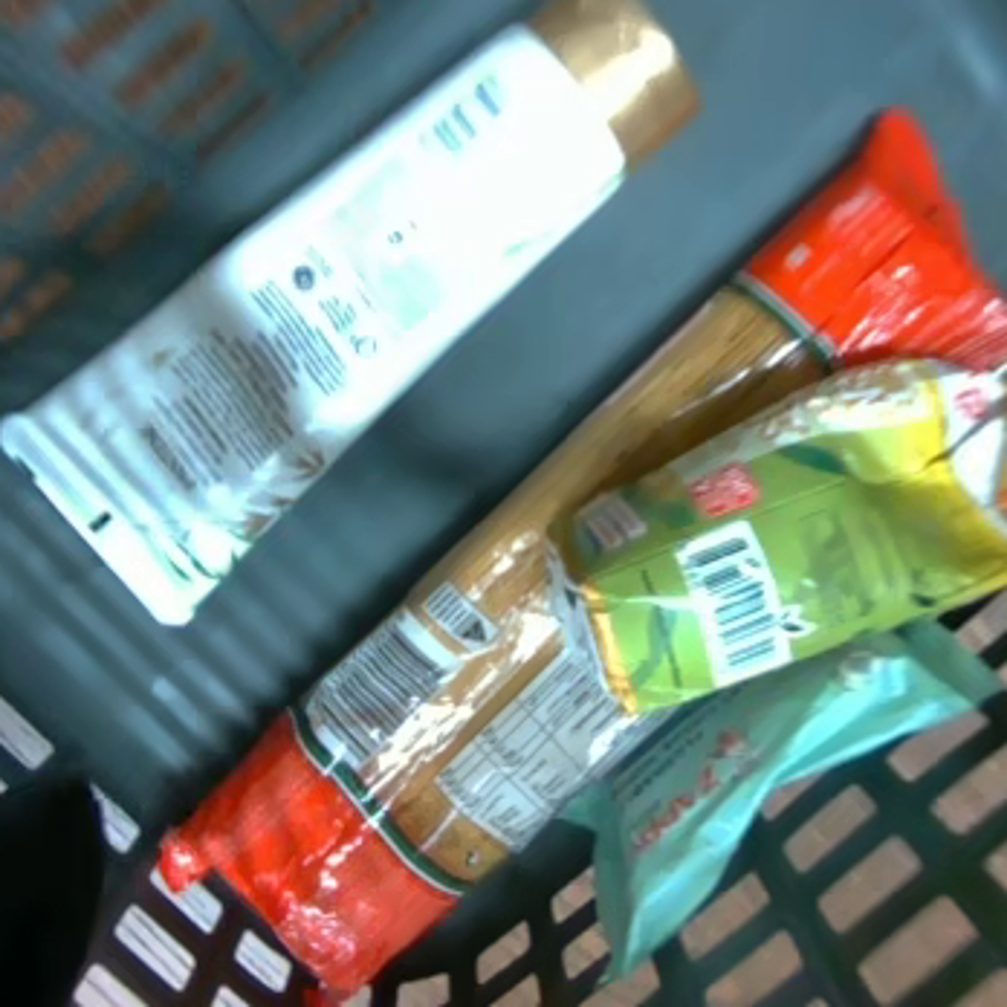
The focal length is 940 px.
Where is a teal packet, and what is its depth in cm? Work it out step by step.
Location: (756, 736)
Edge pixels: (597, 881), (935, 624)
Span in pixels = sqrt((935 - 597)^2 + (881 - 624)^2) = 425 px
Physical span ≈ 12.2 cm
Depth = focal length * physical span / span in pixels = 940 * 12.2 / 425 = 27.0 cm
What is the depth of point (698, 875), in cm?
25.1
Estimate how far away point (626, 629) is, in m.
0.22
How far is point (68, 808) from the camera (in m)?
0.09
